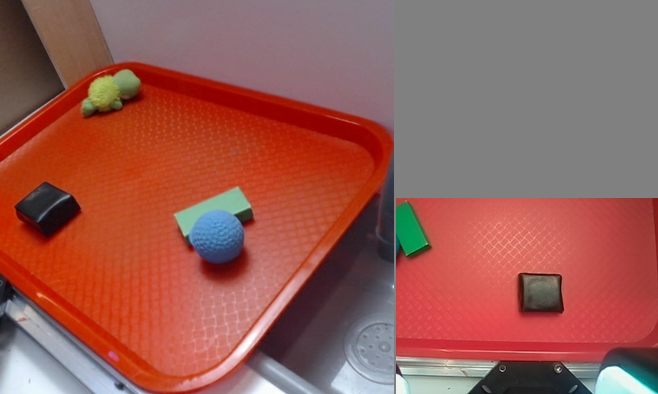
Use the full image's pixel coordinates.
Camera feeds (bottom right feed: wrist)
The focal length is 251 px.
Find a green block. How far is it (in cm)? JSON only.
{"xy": [408, 229], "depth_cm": 30.0}
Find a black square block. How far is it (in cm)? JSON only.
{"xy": [540, 292], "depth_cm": 28.5}
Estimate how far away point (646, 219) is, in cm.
30.6
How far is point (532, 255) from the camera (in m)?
0.304
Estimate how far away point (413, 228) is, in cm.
29.9
